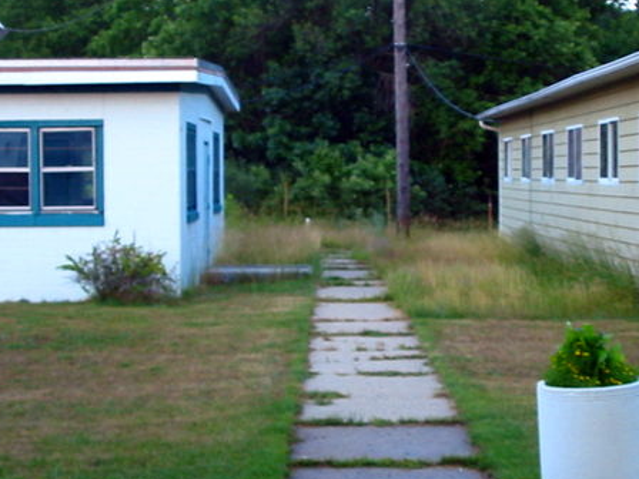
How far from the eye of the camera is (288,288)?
18925 mm

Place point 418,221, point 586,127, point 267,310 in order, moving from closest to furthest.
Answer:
point 267,310, point 586,127, point 418,221

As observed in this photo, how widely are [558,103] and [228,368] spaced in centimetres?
1196

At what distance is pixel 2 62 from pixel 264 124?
65.3 feet

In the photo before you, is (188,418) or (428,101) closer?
(188,418)

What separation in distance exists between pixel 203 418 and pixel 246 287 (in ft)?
32.3

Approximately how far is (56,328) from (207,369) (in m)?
3.17

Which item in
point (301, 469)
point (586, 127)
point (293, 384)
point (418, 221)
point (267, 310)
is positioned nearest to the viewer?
point (301, 469)

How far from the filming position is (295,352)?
491 inches

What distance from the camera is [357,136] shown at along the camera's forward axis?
37207 mm

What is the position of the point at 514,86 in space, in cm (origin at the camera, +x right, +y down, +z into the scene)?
(557, -440, 3755)

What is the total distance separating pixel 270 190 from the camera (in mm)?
34430

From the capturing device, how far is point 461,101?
37.0 m

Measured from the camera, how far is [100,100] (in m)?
16.9

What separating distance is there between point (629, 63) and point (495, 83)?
22800mm

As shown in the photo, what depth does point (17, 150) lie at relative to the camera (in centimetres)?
1713

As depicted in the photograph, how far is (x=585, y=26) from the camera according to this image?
39675 mm

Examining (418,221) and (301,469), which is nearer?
(301,469)

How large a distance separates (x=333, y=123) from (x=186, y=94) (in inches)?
762

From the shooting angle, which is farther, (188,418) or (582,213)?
(582,213)

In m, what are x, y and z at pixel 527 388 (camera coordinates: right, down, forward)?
(1.67, 1.20, 10.57)

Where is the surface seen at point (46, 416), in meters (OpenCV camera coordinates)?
(-1.91, 1.24, 9.46)

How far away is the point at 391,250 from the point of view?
78.4 ft
